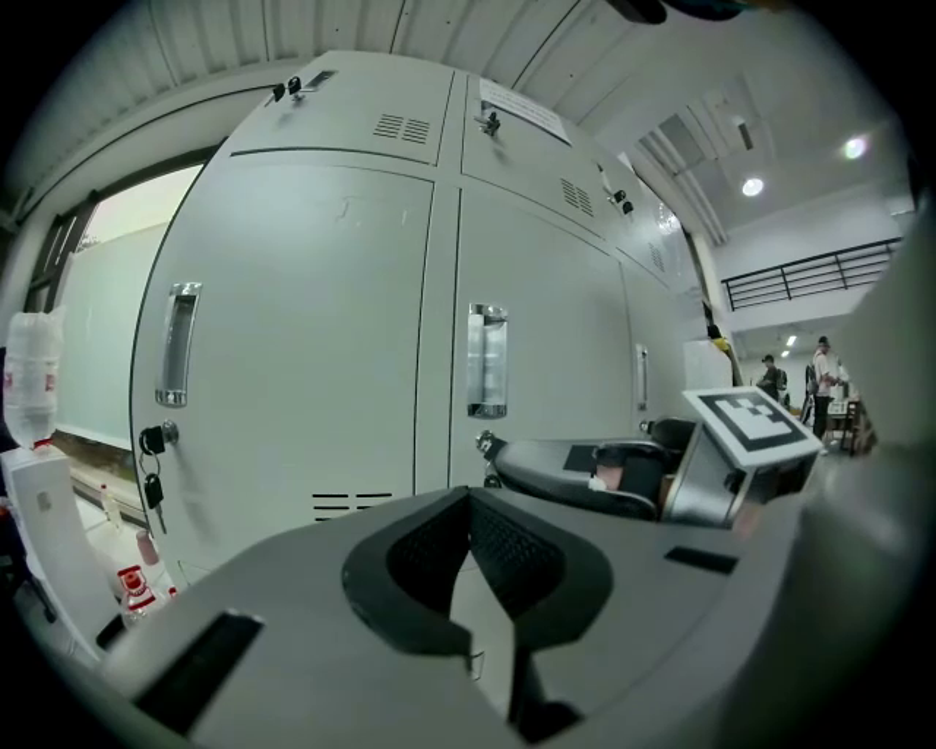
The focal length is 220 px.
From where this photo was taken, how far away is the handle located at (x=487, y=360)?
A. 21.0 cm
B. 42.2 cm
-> A
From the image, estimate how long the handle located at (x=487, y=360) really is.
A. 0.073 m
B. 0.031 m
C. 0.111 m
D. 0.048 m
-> C
